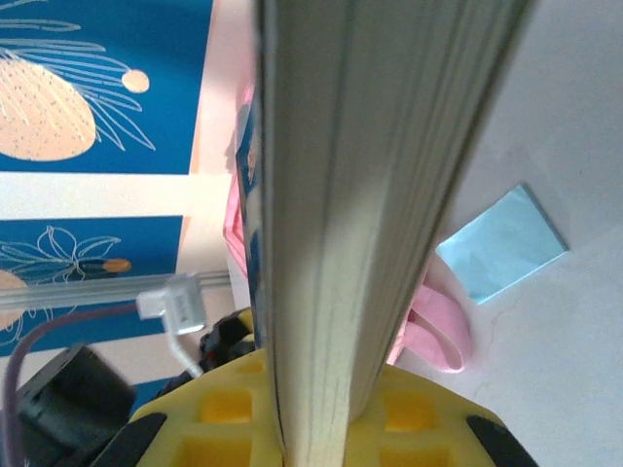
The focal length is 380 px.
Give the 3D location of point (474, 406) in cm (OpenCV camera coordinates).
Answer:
(2.9, 3.0, 6.6)

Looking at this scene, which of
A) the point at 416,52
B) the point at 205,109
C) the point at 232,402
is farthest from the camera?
the point at 205,109

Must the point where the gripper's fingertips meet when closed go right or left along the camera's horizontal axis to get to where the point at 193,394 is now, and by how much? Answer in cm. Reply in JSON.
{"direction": "left", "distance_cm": 2.2}

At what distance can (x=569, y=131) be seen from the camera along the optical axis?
21.6cm

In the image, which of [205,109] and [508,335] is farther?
[205,109]

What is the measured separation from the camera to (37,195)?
0.644 m

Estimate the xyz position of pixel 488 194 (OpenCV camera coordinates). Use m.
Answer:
(0.126, -0.028, 0.268)

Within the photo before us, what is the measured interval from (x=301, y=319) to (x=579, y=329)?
0.229 metres

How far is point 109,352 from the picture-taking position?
866 millimetres

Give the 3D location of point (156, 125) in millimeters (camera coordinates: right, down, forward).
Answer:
(-240, -170, 595)

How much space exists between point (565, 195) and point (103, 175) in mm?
665

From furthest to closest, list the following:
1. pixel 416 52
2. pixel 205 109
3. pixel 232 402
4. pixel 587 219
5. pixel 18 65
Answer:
pixel 205 109, pixel 18 65, pixel 587 219, pixel 232 402, pixel 416 52

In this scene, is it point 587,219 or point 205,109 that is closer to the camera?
point 587,219

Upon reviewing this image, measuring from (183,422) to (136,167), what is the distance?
67.3 centimetres

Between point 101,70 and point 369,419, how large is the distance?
0.577m

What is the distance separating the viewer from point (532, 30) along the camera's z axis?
233mm

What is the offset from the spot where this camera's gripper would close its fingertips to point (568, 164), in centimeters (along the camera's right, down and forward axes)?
(14.7, -7.3, 12.4)

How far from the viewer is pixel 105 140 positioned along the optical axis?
591 mm

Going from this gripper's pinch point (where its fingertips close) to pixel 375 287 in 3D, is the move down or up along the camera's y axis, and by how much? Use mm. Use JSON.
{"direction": "up", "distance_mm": 26}

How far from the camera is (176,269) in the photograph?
97.6cm

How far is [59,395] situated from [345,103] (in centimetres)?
30.0

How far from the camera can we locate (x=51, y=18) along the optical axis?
433 mm

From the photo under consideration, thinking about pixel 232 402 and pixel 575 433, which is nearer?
pixel 232 402

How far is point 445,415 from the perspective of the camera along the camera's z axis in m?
0.063

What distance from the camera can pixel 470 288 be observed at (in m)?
0.284

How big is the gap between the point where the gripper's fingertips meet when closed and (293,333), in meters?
0.044

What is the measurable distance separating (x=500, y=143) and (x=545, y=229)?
66 millimetres
